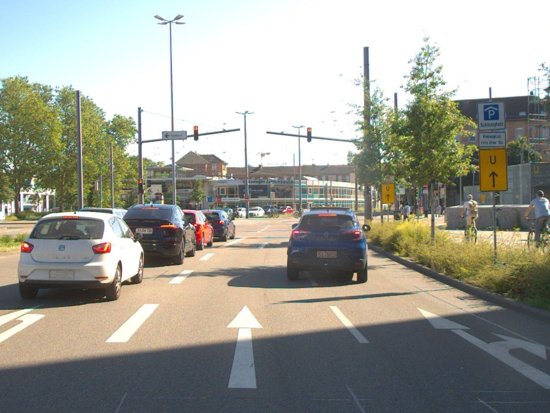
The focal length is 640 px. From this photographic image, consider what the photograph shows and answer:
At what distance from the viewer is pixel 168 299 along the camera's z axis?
36.1 ft

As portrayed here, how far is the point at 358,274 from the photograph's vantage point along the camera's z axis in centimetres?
1384

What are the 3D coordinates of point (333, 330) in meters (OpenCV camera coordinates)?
(0.76, 1.55, 8.45)

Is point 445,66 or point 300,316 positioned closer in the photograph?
point 300,316

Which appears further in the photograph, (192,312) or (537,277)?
(537,277)

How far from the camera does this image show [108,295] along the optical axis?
10865 mm

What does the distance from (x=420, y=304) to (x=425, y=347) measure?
3505mm

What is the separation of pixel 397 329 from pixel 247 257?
471 inches

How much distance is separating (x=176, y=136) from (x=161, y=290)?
90.1 feet

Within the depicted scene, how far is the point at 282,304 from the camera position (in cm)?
1061

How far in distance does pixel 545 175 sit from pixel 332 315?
1695 inches

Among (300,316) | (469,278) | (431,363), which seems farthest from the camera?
(469,278)

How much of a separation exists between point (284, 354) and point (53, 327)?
3.29m

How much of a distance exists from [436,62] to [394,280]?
8.02 m

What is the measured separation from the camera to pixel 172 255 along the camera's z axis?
17.7 m

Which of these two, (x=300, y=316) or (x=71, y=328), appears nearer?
(x=71, y=328)

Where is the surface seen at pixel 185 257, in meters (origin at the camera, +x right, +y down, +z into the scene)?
(-2.54, 1.38, 18.09)

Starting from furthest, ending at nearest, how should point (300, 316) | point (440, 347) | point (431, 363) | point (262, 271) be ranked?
point (262, 271) > point (300, 316) > point (440, 347) > point (431, 363)

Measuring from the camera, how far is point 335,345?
295 inches

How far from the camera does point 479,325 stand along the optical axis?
8.96m

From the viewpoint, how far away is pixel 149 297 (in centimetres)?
1119

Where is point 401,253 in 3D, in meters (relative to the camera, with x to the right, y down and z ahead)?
(4.10, 1.44, 21.03)

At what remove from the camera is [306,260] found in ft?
45.3
